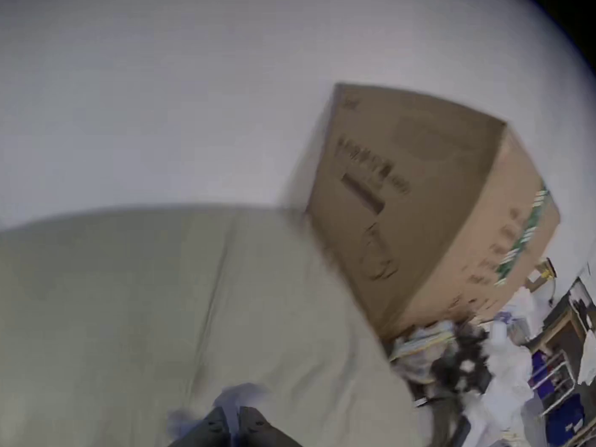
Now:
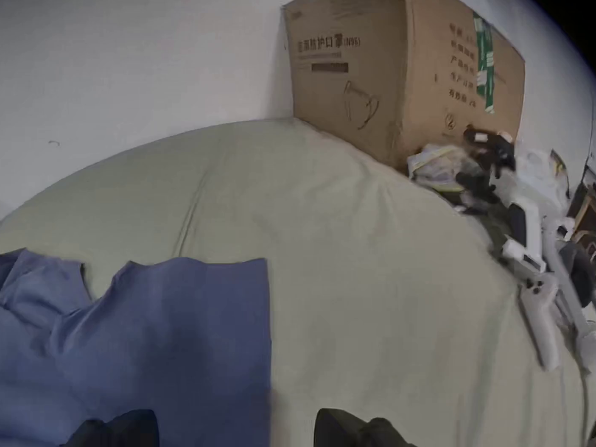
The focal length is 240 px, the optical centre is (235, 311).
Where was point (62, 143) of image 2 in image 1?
[67, 178]
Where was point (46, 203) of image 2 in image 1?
[41, 256]
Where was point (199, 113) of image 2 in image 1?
[214, 187]
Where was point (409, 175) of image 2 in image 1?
[390, 357]
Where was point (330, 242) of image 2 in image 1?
out of view
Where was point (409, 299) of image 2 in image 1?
out of view
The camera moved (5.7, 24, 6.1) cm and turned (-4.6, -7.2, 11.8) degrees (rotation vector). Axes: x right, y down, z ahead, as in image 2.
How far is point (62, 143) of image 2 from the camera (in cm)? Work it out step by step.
Match in image 1: (67, 178)
Lens distortion: too large to triangulate
Depth: about 61.0 cm
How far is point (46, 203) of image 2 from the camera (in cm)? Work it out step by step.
Match in image 1: (41, 256)
Lens distortion: too large to triangulate
Depth: about 54.4 cm
